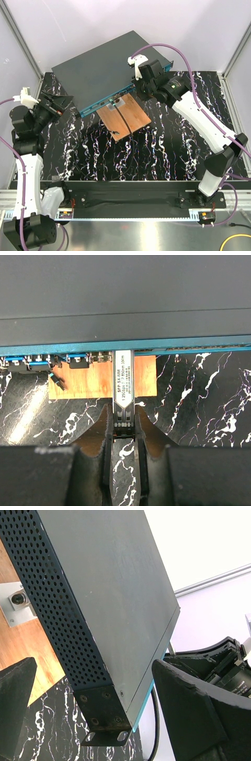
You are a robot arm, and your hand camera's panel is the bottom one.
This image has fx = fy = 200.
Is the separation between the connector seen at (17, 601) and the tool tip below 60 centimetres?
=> Yes.
